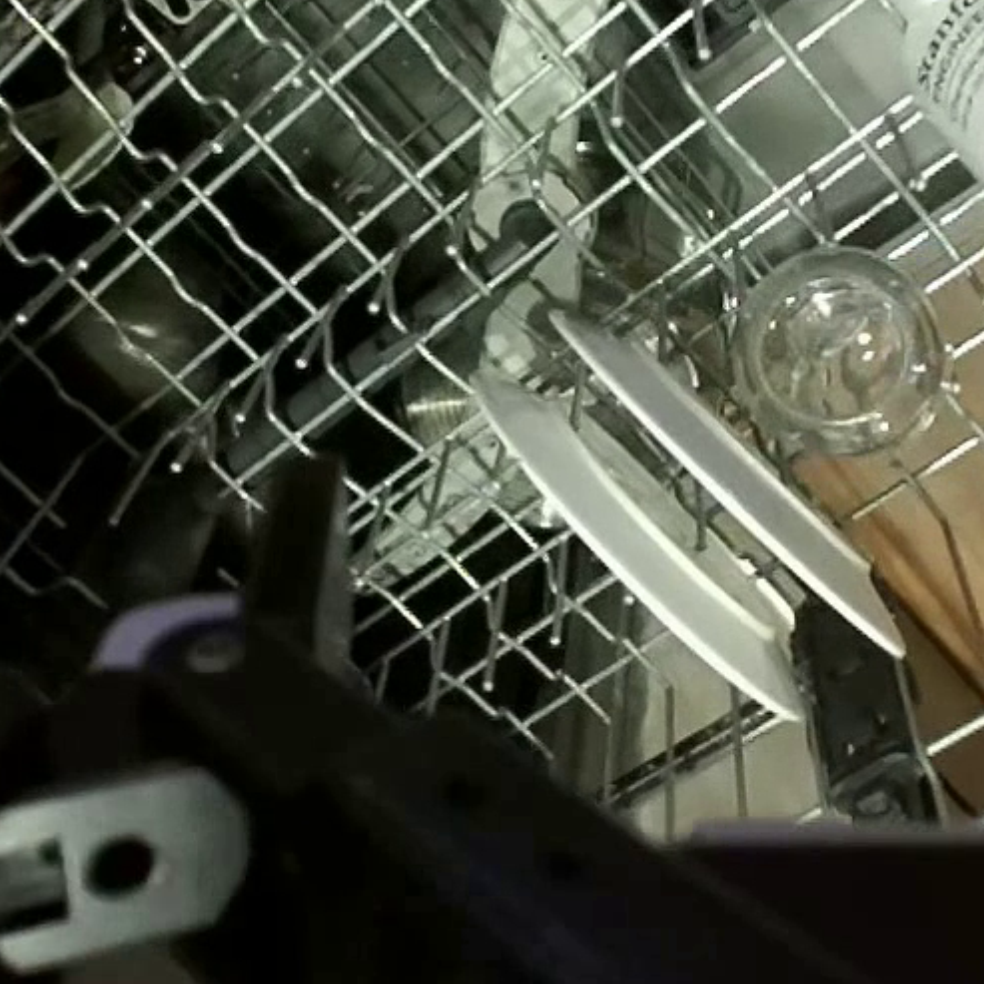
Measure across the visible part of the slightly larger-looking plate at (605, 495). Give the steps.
Actual size ~ 18.4 cm
Edges: (481, 373), (801, 694)
Size in pixels = sqrt((801 - 481)**2 + (694 - 373)**2) = 453 px
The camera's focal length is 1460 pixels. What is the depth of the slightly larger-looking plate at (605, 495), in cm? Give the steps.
Depth = focal length * actual size / size in pixels = 1460 * 18.4 / 453 = 59.3 cm
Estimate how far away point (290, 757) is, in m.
0.100
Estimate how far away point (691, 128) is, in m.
0.617
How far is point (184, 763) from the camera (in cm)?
11.0
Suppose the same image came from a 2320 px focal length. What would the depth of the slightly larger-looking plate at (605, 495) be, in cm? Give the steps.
Depth = focal length * actual size / size in pixels = 2320 * 18.4 / 453 = 94.2 cm
